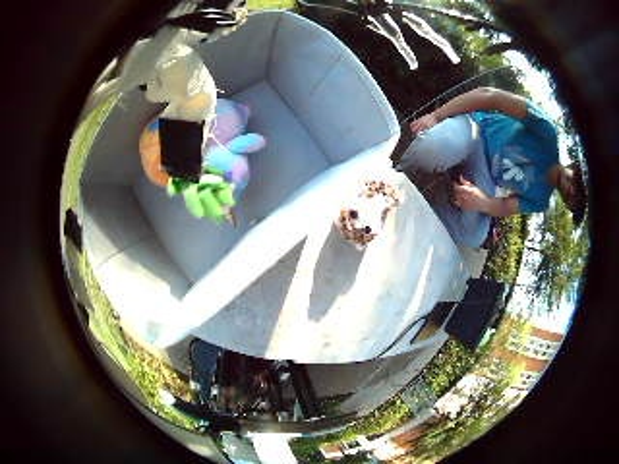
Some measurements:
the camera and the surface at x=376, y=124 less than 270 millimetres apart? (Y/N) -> Y
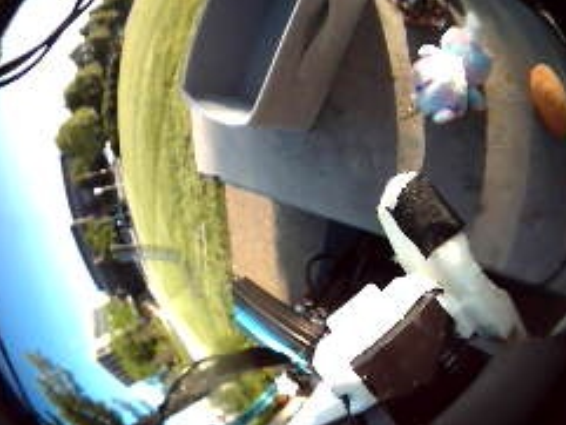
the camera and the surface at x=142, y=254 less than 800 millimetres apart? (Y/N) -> N
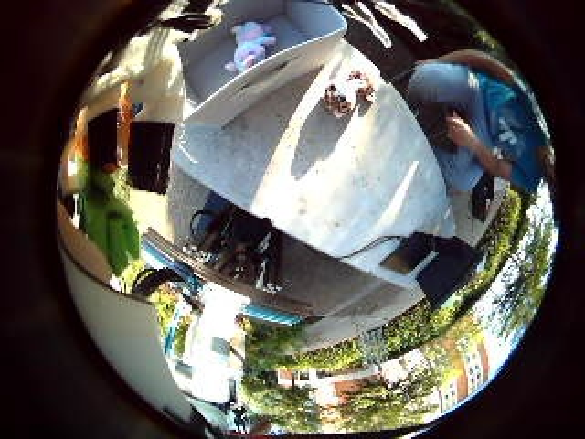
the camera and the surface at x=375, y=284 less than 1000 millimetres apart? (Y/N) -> N
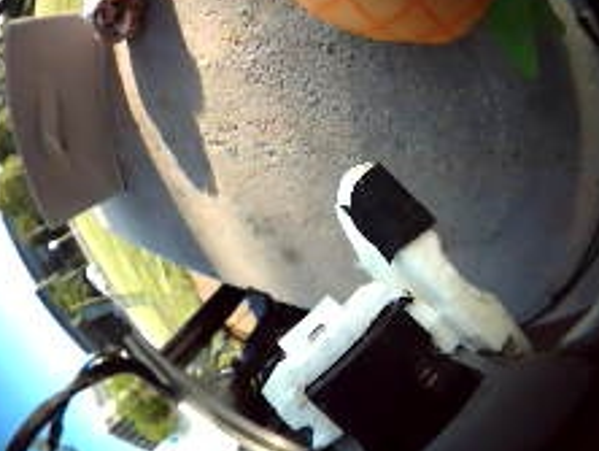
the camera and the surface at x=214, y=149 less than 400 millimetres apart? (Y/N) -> Y
